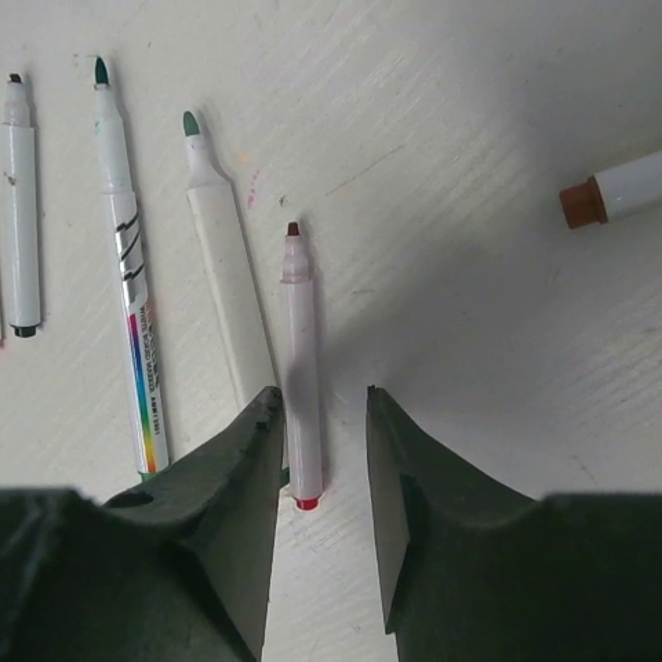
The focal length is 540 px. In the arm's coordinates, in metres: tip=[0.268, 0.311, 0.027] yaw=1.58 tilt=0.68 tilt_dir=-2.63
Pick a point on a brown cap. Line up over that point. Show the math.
Brown cap: at (581, 200)
Where the gripper would land: (335, 387)
Error right in the picture ≈ 0.058 m
Error up in the picture ≈ 0.055 m
Picture right, in the arm's axes = (cos(yaw), sin(yaw)) = (cos(1.58), sin(1.58)) = (-0.009, 1.000)
Picture up, in the arm's axes = (-sin(yaw), cos(yaw)) = (-1.000, -0.009)
Move = error right × picture right + error up × picture up = 0.058 × (-0.009, 1.000) + 0.055 × (-1.000, -0.009) = (-0.056, 0.058) m
Goal = tip + move = (0.268, 0.311) + (-0.056, 0.058) = (0.212, 0.369) m
Distance to move = √((-0.056)² + 0.058²) = 0.081 m
Lined up before moving (within 0.02 m)? 0.081 ≥ 0.02, so no
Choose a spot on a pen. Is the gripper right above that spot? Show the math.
Pen: at (117, 196)
Where the gripper would land: (335, 387)
Error right in the picture ≈ -0.066 m
Error up in the picture ≈ 0.054 m
Picture right, in the arm's axes = (cos(yaw), sin(yaw)) = (cos(1.58), sin(1.58)) = (-0.009, 1.000)
Picture up, in the arm's axes = (-sin(yaw), cos(yaw)) = (-1.000, -0.009)
Move = error right × picture right + error up × picture up = -0.066 × (-0.009, 1.000) + 0.054 × (-1.000, -0.009) = (-0.053, -0.066) m
Goal = tip + move = (0.268, 0.311) + (-0.053, -0.066) = (0.215, 0.245) m
Distance to move = √((-0.053)² + (-0.066)²) = 0.085 m
Lined up (within 0.02 m)? 0.085 ≥ 0.02, so no
